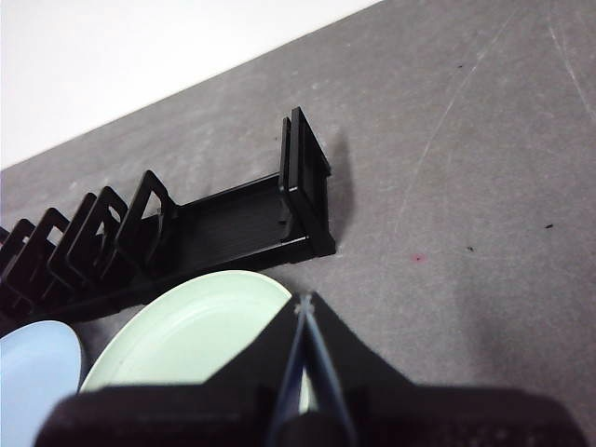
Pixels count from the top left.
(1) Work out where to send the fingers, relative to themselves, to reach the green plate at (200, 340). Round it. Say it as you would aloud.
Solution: nine centimetres to the left; fifteen centimetres down; eighteen centimetres forward
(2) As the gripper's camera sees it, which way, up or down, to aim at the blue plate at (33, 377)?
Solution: down
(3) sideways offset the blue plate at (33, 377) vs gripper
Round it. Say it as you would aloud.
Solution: twenty-six centimetres to the left
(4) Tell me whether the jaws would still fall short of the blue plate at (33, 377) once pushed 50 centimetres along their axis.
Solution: nope
